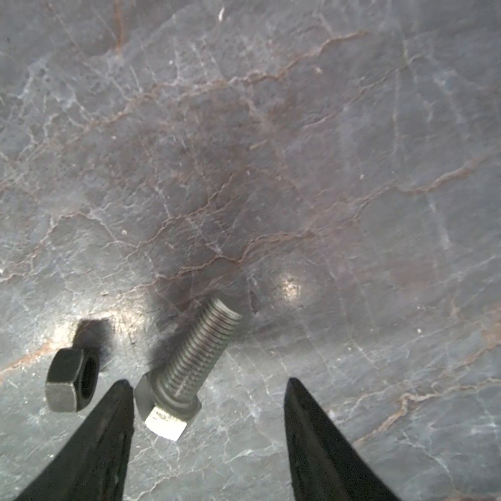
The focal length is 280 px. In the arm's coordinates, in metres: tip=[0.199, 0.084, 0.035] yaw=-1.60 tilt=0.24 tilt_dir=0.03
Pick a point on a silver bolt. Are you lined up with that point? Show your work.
Silver bolt: at (167, 401)
Spot straight below the gripper: (206, 377)
Offset right in the image ~ -0.014 m
Offset up in the image ~ -0.006 m
Image right, in the arm's axes = (cos(yaw), sin(yaw)) = (cos(-1.60), sin(-1.60)) = (-0.029, -1.000)
Image up, in the arm's axes = (-sin(yaw), cos(yaw)) = (1.000, -0.029)
Move = offset right * image right + offset up * image up = -0.014 * (-0.029, -1.000) + (-0.006) * (1.000, -0.029) = (-0.006, 0.014) m
Target = tip + move = (0.199, 0.084) + (-0.006, 0.014) = (0.193, 0.098) m
Length of the move = sqrt((-0.006)**2 + 0.014**2) = 0.015 m
Lined up (within 0.02 m)? 0.015 < 0.02, so yes
